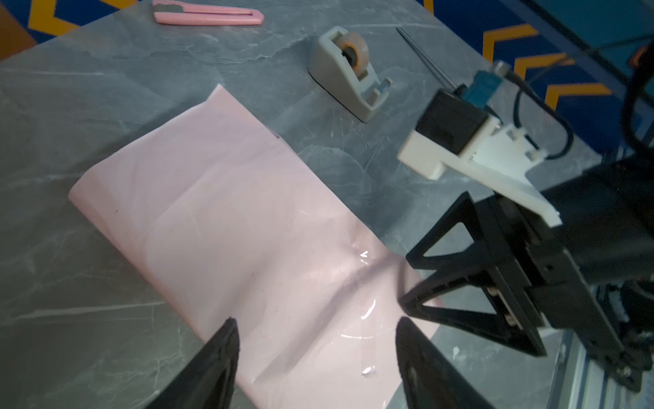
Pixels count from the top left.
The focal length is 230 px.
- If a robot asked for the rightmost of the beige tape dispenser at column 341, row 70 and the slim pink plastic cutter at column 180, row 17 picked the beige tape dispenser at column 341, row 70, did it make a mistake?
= no
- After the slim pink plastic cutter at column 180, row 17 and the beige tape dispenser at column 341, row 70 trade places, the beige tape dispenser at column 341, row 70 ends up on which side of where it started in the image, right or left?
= left
